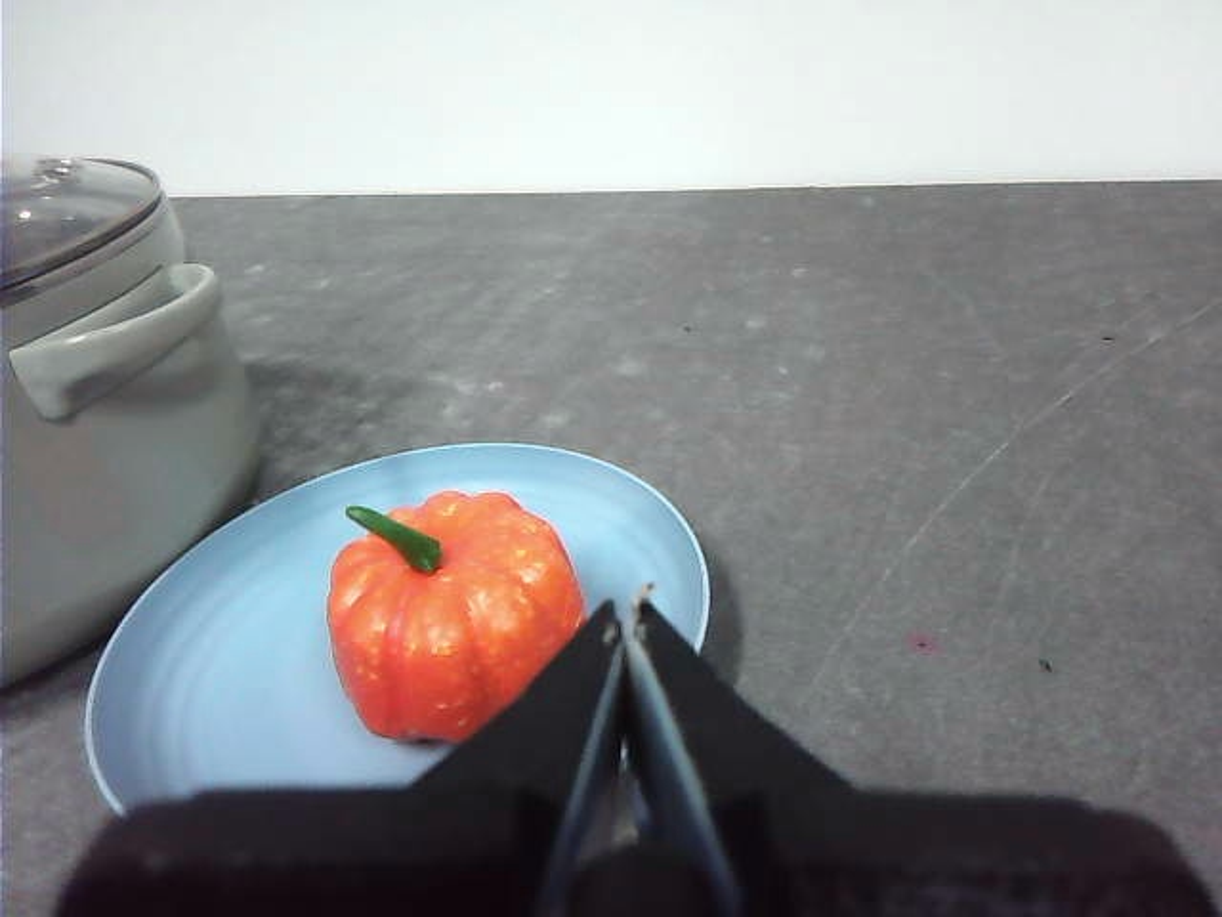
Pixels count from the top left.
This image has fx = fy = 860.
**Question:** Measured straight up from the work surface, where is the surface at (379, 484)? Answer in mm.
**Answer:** 19

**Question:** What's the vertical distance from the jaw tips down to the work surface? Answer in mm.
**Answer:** 123

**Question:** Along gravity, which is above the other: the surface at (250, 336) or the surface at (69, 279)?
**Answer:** surface at (69, 279)

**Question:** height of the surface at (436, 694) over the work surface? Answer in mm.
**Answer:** 36

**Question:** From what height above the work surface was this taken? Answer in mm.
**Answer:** 217

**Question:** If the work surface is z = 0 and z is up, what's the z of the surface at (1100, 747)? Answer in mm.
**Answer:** 0

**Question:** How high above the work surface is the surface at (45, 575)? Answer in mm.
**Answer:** 51

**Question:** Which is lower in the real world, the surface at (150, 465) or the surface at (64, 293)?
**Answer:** surface at (150, 465)

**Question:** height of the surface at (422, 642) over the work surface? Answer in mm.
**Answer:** 50

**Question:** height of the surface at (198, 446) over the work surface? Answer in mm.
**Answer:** 59

